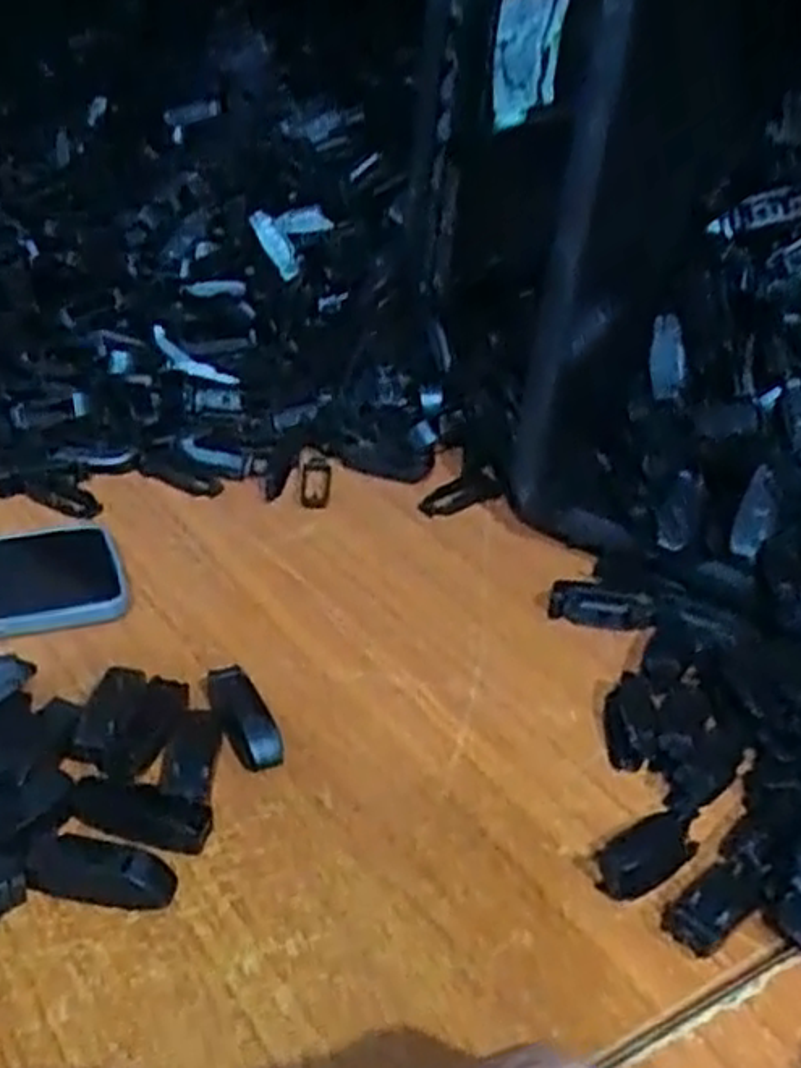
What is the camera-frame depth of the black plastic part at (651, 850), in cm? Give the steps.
Opposite edges: (597, 881), (691, 822)
Real size parallel to the image plane ~ 4.2 cm
Size in the image = sqrt((691 - 597)**2 + (881 - 822)**2) = 111 px
Focal length ~ 1070 px
Depth = focal length * real size / size in the image = 1070 * 4.2 / 111 = 40.5 cm
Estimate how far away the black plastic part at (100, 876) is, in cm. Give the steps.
Opposite edges: (25, 858), (177, 886)
Real size parallel to the image plane ~ 5.6 cm
Size in the image = sqrt((177 - 25)**2 + (886 - 858)**2) = 155 px
Depth = focal length * real size / size in the image = 1070 * 5.6 / 155 = 38.7 cm
